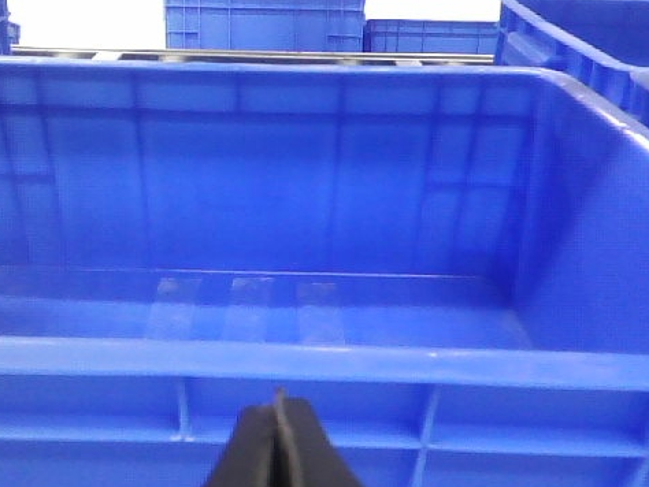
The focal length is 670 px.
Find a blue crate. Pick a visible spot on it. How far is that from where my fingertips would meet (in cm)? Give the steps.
Where the fingertips would meet: pixel (279, 453), depth: about 11.7 cm
Blue crate: pixel (204, 21), depth: about 144.3 cm
Forward = object depth - fingertip depth = 144.3 - 11.7 = 132.6 cm
Right of the fingertips: about -12.6 cm
Down from the fingertips: about -56.0 cm
Distance = sqrt(forward^2 + right^2 + down^2) = sqrt(132.6^2 + (-12.6)^2 + (-56.0)^2) = 144.5 cm
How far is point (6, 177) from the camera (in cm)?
48.2
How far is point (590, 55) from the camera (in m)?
0.507
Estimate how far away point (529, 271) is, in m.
0.461
